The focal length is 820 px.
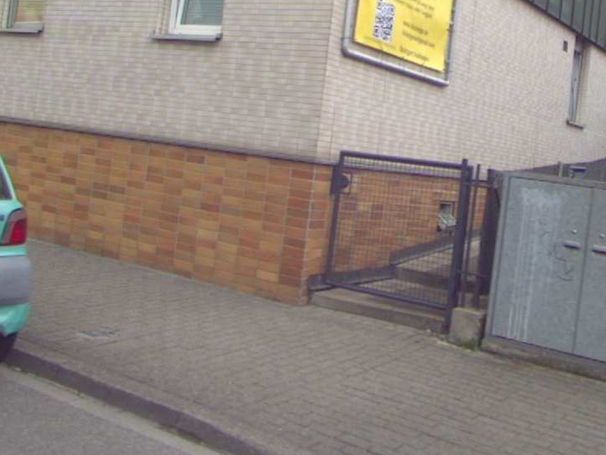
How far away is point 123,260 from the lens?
27.5 ft

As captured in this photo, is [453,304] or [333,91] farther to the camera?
[333,91]

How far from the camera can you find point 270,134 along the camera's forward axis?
7.35 meters

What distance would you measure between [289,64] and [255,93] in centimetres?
44

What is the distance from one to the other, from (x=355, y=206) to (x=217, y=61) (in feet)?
6.02

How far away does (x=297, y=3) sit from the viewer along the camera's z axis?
717 cm

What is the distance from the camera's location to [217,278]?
25.2 ft

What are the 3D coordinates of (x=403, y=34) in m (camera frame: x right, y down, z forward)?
(0.96, -1.79, 7.79)

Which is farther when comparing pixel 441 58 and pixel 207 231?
pixel 441 58

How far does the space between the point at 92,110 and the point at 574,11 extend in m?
7.01

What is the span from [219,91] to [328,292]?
2.06 m

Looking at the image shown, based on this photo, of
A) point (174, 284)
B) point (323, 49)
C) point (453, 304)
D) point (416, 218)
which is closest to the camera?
point (453, 304)

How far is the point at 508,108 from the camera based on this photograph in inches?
403

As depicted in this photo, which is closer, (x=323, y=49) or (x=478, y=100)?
(x=323, y=49)

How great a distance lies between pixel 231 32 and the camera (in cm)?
761

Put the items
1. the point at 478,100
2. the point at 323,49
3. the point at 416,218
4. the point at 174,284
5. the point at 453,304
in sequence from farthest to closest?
1. the point at 478,100
2. the point at 416,218
3. the point at 174,284
4. the point at 323,49
5. the point at 453,304

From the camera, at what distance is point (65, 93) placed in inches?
354

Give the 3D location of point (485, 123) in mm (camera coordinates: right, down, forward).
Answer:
(2215, -1205, 9747)

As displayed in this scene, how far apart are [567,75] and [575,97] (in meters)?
1.19

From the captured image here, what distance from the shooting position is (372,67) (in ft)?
24.8

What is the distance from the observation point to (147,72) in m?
8.29

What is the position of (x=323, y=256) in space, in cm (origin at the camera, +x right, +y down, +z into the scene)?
(19, 24, 727)

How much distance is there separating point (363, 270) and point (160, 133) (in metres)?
2.35
